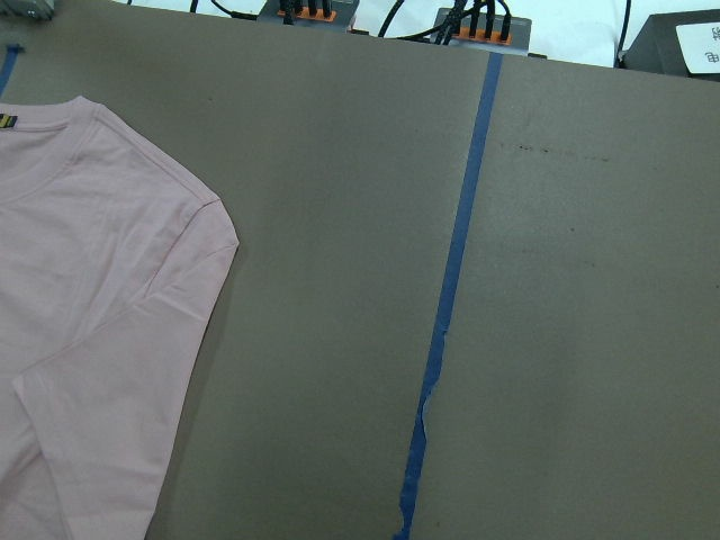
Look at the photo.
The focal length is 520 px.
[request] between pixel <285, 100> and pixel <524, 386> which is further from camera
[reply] Pixel <285, 100>
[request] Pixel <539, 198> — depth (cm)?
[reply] Around 37.5 cm
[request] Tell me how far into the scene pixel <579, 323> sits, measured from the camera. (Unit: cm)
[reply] Around 35.0 cm
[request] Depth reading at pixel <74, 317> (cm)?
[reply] Around 37.8 cm
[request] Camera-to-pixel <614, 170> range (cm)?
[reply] Around 37.7 cm
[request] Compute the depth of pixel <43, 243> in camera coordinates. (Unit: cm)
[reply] Around 39.6 cm
